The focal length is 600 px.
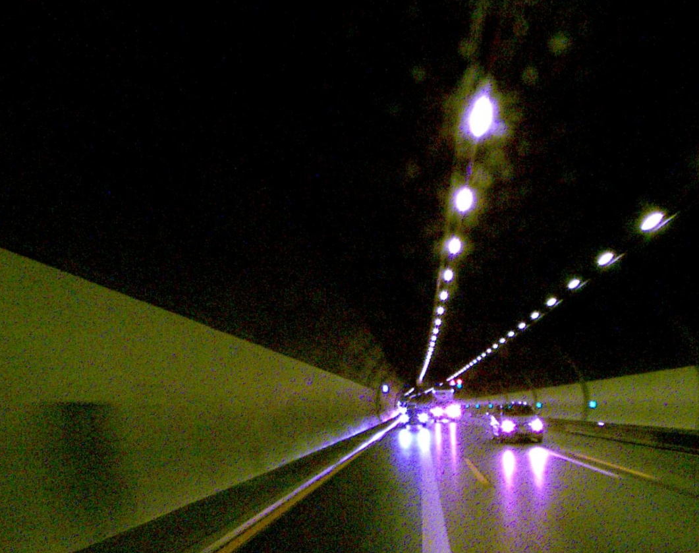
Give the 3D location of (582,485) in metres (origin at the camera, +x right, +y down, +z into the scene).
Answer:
(4.72, 4.12, 11.10)

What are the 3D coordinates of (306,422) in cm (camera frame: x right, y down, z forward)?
(-139, 481, 1972)

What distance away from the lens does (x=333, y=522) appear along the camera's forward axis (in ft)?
27.3

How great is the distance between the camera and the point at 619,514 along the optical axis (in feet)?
26.4

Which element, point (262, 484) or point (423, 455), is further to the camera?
point (423, 455)

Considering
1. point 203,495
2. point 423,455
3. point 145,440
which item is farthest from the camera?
point 423,455

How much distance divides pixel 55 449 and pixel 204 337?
14.6 ft

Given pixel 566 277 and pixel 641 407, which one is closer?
pixel 566 277

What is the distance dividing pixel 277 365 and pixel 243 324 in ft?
11.8

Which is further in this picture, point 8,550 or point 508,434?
point 508,434

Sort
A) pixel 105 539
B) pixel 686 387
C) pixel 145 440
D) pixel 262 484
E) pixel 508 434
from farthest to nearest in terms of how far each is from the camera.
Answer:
pixel 686 387 → pixel 508 434 → pixel 262 484 → pixel 145 440 → pixel 105 539

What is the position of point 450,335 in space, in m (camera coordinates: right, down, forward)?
(9.42, 5.29, 54.26)

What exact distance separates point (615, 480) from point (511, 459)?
5571 mm

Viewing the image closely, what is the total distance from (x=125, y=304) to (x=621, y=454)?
608 inches

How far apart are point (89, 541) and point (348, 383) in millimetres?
24988

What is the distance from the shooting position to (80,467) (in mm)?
6932

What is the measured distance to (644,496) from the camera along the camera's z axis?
933 centimetres

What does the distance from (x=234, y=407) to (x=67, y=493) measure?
20.2ft

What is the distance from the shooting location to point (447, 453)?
64.7 ft

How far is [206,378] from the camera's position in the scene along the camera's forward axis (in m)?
11.2

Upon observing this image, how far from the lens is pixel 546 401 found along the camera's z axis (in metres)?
57.8

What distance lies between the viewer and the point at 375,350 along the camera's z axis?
116ft

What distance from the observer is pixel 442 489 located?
1136 centimetres
